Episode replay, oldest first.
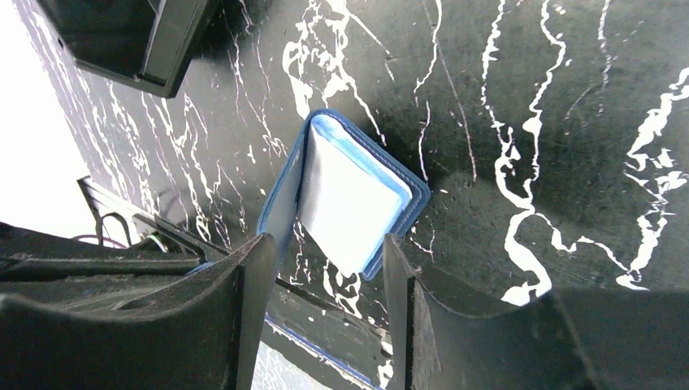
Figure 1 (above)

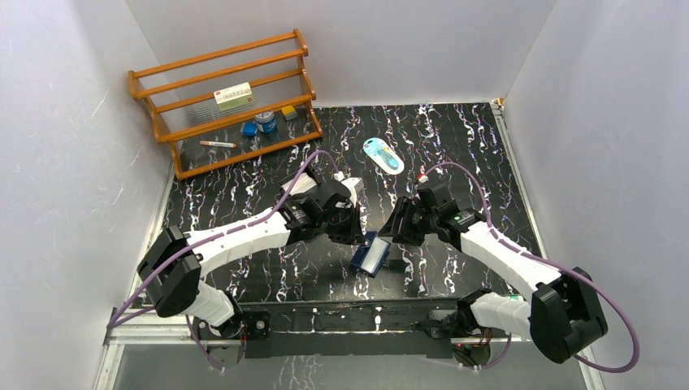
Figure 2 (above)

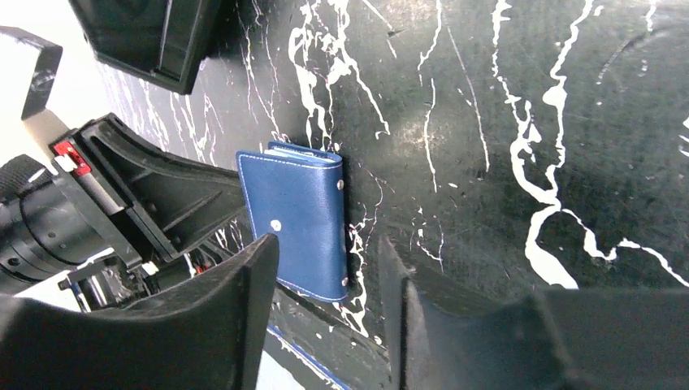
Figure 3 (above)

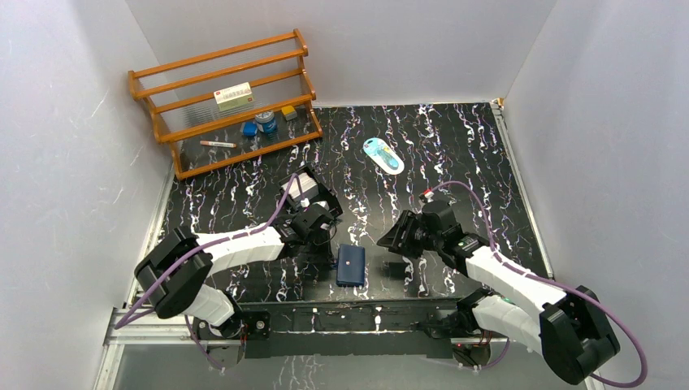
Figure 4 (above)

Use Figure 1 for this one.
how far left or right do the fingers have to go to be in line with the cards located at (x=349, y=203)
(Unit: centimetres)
1.1 cm right.
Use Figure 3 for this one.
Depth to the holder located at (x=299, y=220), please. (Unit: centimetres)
23.3 cm.
